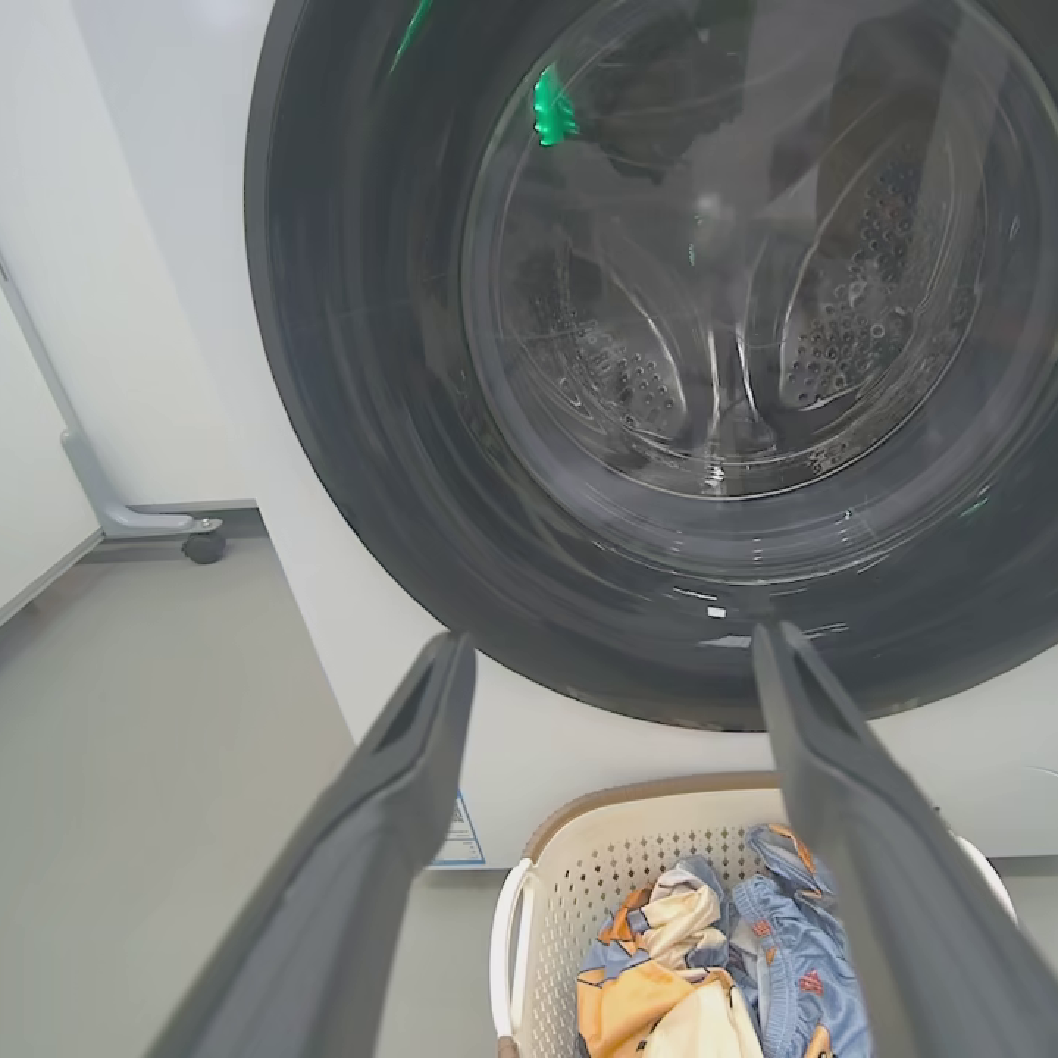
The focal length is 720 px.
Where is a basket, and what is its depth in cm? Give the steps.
Location: (614, 839)
Opposite edges: (493, 1009), (719, 774)
Apparent span = sqrt((719 - 493)^2 + (1009 - 774)^2) = 326 px
True span: about 21.0 cm
Distance from the camera = focal length * true span / apparent span = 720 * 21.0 / 326 = 46.4 cm
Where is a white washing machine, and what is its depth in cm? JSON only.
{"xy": [804, 306], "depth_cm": 38.9}
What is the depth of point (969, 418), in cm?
39.2
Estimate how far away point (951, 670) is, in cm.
40.0
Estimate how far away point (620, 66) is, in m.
0.313
